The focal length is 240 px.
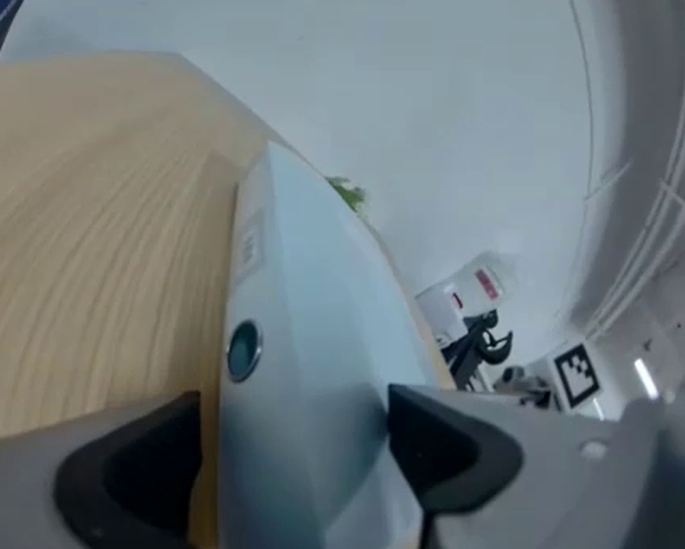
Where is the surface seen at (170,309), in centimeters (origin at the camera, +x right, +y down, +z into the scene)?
(-9.9, 2.1, 11.8)

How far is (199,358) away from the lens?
0.392 feet

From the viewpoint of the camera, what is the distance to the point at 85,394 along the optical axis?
59 millimetres

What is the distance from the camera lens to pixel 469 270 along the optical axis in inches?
56.55

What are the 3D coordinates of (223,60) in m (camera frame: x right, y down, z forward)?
(-0.278, -0.570, 0.455)

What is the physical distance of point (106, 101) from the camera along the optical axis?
0.462 feet

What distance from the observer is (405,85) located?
64.7cm

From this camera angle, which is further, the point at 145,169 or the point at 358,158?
the point at 358,158

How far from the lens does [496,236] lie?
1.324m

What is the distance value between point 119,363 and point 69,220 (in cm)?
9.0

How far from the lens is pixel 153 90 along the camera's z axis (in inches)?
8.84

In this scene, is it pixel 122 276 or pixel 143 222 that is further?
pixel 143 222

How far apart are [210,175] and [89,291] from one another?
20.0cm

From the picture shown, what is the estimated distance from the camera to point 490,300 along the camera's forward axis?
1.328m

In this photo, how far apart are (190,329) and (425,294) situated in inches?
60.34

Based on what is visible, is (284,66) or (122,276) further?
(284,66)

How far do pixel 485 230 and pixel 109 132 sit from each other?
4.871 ft

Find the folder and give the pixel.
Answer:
[303, 349]
